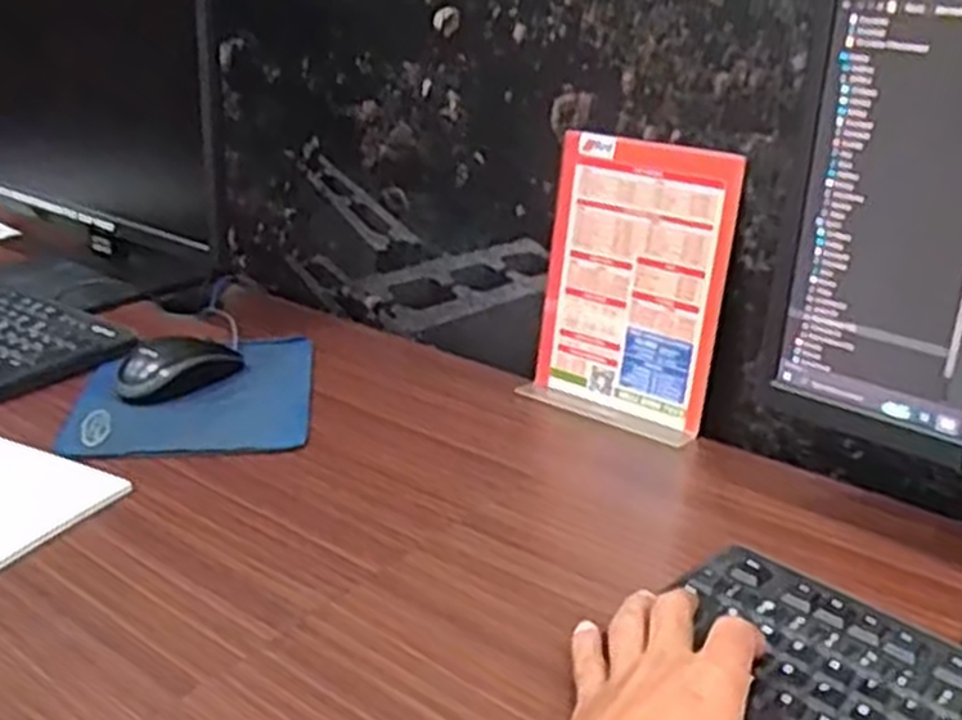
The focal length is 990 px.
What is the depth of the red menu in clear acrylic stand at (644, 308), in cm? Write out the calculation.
Opposite edges: (662, 143), (609, 425)
True size ≈ 22.0 cm
Size in pixels = sqrt((662 - 609)^2 + (425 - 143)^2) = 287 px
Depth = focal length * true size / size in pixels = 990 * 22.0 / 287 = 75.9 cm
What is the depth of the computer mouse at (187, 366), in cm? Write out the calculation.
Opposite edges: (116, 378), (241, 353)
True size ≈ 10.2 cm
Size in pixels = sqrt((241 - 116)^2 + (378 - 353)^2) = 127 px
Depth = focal length * true size / size in pixels = 990 * 10.2 / 127 = 79.5 cm
